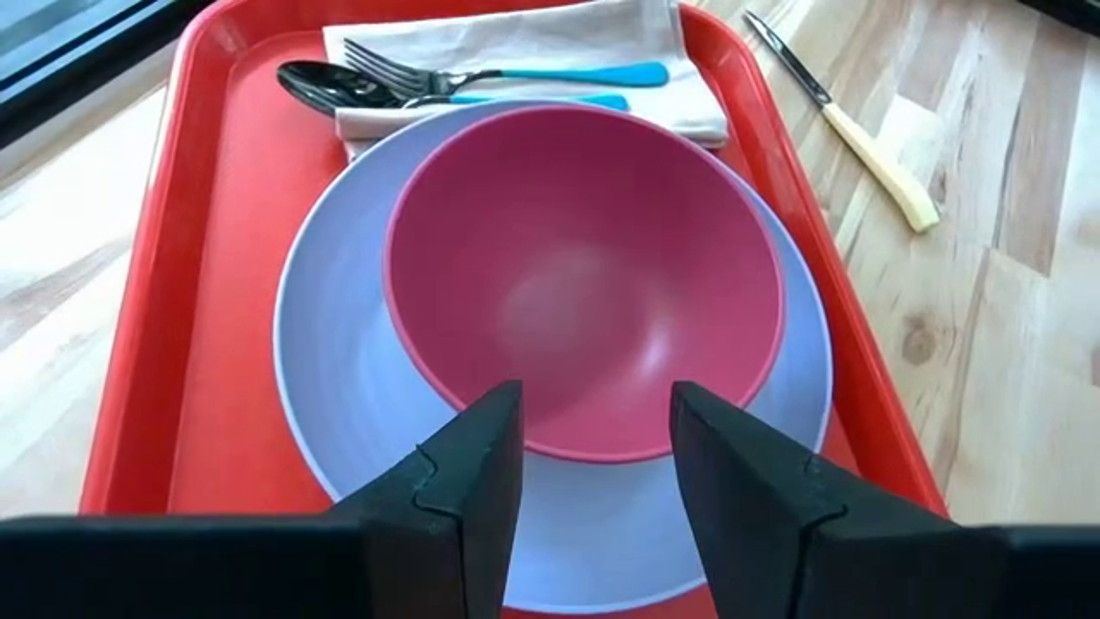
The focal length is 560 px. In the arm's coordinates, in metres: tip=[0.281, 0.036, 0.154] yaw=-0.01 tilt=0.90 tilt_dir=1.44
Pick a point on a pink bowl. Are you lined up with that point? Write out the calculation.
Pink bowl: at (581, 272)
Going straight down, the gripper lands at: (521, 543)
Offset right in the picture ≈ 0.022 m
Offset up in the picture ≈ 0.119 m
Picture right, in the arm's axes = (cos(yaw), sin(yaw)) = (cos(-0.01), sin(-0.01)) = (1.000, -0.010)
Picture up, in the arm's axes = (-sin(yaw), cos(yaw)) = (0.010, 1.000)
Move = offset right * picture right + offset up * picture up = 0.022 * (1.000, -0.010) + 0.119 * (0.010, 1.000) = (0.023, 0.119) m
Goal = tip + move = (0.281, 0.036) + (0.023, 0.119) = (0.304, 0.155) m
Distance to move = sqrt(0.023^2 + 0.119^2) = 0.121 m
Lined up (within 0.02 m)? 0.121 >= 0.02, so no
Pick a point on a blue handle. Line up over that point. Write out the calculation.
Blue handle: at (647, 74)
Going straight down, the gripper lands at: (521, 543)
Offset right in the picture ≈ 0.072 m
Offset up in the picture ≈ 0.290 m
Picture right, in the arm's axes = (cos(yaw), sin(yaw)) = (cos(-0.01), sin(-0.01)) = (1.000, -0.010)
Picture up, in the arm's axes = (-sin(yaw), cos(yaw)) = (0.010, 1.000)
Move = offset right * picture right + offset up * picture up = 0.072 * (1.000, -0.010) + 0.290 * (0.010, 1.000) = (0.075, 0.289) m
Goal = tip + move = (0.281, 0.036) + (0.075, 0.289) = (0.356, 0.325) m
Distance to move = sqrt(0.075^2 + 0.289^2) = 0.299 m
Lined up before the move (within 0.02 m)? 0.299 >= 0.02, so no
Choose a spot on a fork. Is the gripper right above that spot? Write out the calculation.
Fork: at (415, 83)
Going straight down, the gripper lands at: (521, 543)
Offset right in the picture ≈ -0.076 m
Offset up in the picture ≈ 0.252 m
Picture right, in the arm's axes = (cos(yaw), sin(yaw)) = (cos(-0.01), sin(-0.01)) = (1.000, -0.010)
Picture up, in the arm's axes = (-sin(yaw), cos(yaw)) = (0.010, 1.000)
Move = offset right * picture right + offset up * picture up = -0.076 * (1.000, -0.010) + 0.252 * (0.010, 1.000) = (-0.073, 0.253) m
Goal = tip + move = (0.281, 0.036) + (-0.073, 0.253) = (0.208, 0.289) m
Distance to move = sqrt((-0.073)^2 + 0.253^2) = 0.263 m
Lined up (within 0.02 m)? 0.263 >= 0.02, so no
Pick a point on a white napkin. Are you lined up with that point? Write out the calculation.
White napkin: at (602, 33)
Going straight down, the gripper lands at: (521, 543)
Offset right in the picture ≈ 0.041 m
Offset up in the picture ≈ 0.319 m
Picture right, in the arm's axes = (cos(yaw), sin(yaw)) = (cos(-0.01), sin(-0.01)) = (1.000, -0.010)
Picture up, in the arm's axes = (-sin(yaw), cos(yaw)) = (0.010, 1.000)
Move = offset right * picture right + offset up * picture up = 0.041 * (1.000, -0.010) + 0.319 * (0.010, 1.000) = (0.044, 0.319) m
Goal = tip + move = (0.281, 0.036) + (0.044, 0.319) = (0.325, 0.355) m
Distance to move = sqrt(0.044^2 + 0.319^2) = 0.322 m
Lined up (within 0.02 m)? 0.322 >= 0.02, so no
